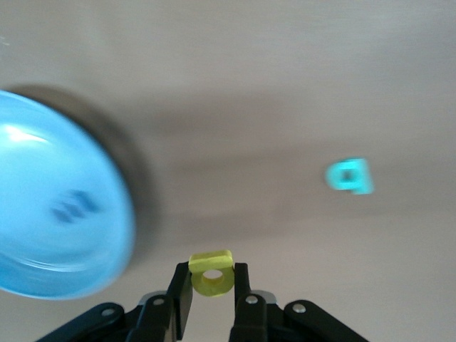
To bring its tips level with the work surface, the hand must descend 8.5 cm.
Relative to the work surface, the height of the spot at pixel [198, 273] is 9.6 cm.
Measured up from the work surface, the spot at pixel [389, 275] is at 0.0 cm.
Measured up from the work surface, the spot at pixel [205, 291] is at 9.8 cm.
